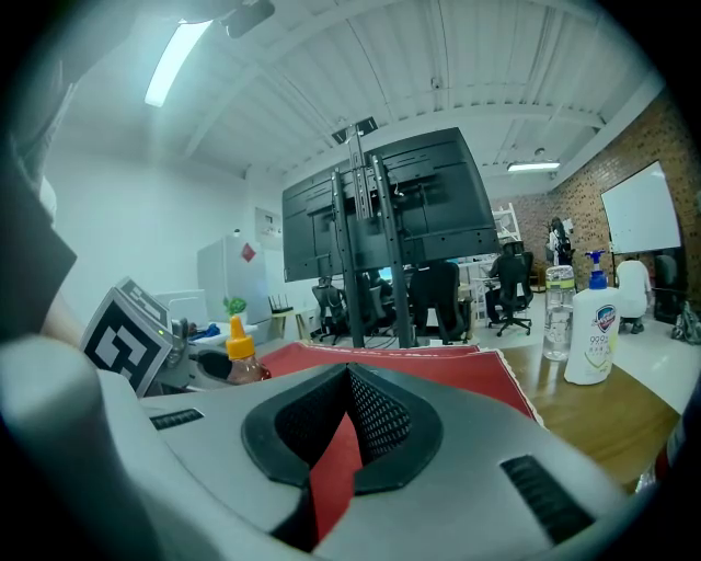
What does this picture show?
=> It is a wide fisheye view from a gripper over a table with a red cloth and several bottles, in a bright office-like room.
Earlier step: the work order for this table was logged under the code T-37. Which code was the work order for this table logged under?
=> It was logged under the code T-37.
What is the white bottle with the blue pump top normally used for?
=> It is normally used for dispensing liquid soap or hand wash.
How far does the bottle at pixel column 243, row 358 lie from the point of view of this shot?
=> 0.16 m
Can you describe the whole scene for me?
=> A grey gripper with black textured jaws is in the foreground, above a wooden table partly covered by a red cloth with bottles on it. Behind it, a large black screen on a stand is seen from the back, with office chairs and desks beyond. The room has white walls, a white beamed ceiling with bright lights, and a brick wall holding a whiteboard on the right.
